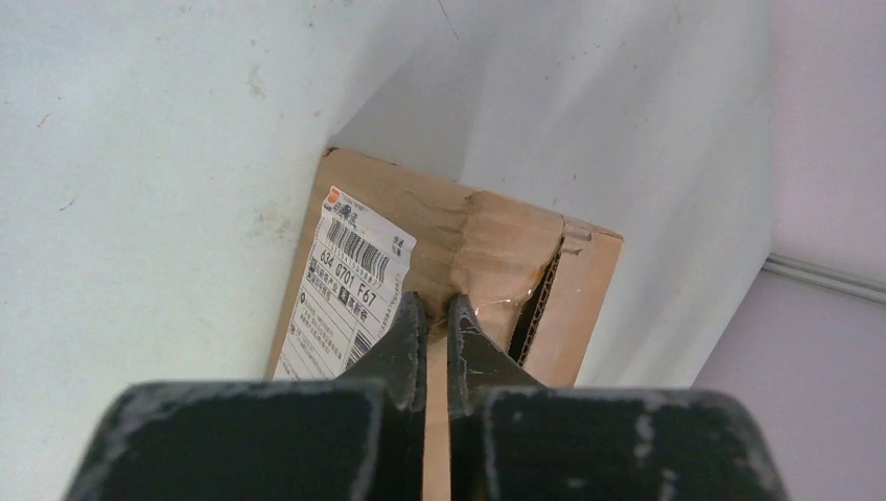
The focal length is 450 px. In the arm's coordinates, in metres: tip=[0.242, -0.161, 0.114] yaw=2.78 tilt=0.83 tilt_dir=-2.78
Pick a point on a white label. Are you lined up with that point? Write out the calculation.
White label: at (360, 247)
Going straight down, the gripper lands at: (312, 229)
Gap right in the picture ≈ -0.006 m (measured parallel to the ground, though from here the point appears right of the landing spot)
Gap up in the picture ≈ 0.010 m (measured parallel to the ground, though from here the point appears below the landing spot)
Picture right, in the arm's axes = (cos(yaw), sin(yaw)) = (cos(2.78), sin(2.78)) = (-0.935, 0.354)
Picture up, in the arm's axes = (-sin(yaw), cos(yaw)) = (-0.354, -0.935)
Move = gap right * picture right + gap up * picture up = -0.006 * (-0.935, 0.354) + 0.010 * (-0.354, -0.935) = (0.002, -0.011) m
New position = tip + move = (0.242, -0.161) + (0.002, -0.011) = (0.244, -0.172) m
Length of the move = sqrt(0.002^2 + (-0.011)^2) = 0.011 m
Lined up (within 0.02 m)? 0.011 < 0.02, so yes
